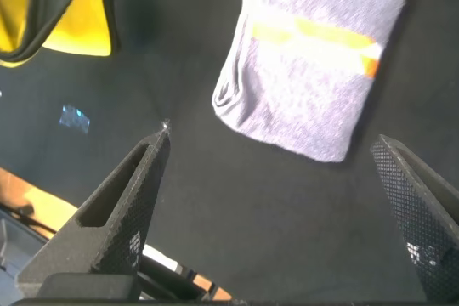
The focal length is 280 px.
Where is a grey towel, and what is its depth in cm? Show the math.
Pixel: (296, 80)
Edge pixels: (235, 37), (371, 83)
Apparent size = sqrt((371 - 235)^2 + (83 - 37)^2) = 144 px
Actual size ≈ 15.4 cm
Depth = focal length * actual size / apparent size = 280 * 15.4 / 144 = 29.9 cm
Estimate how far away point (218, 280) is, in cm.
40.9
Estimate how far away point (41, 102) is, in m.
0.471
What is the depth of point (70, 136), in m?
0.458
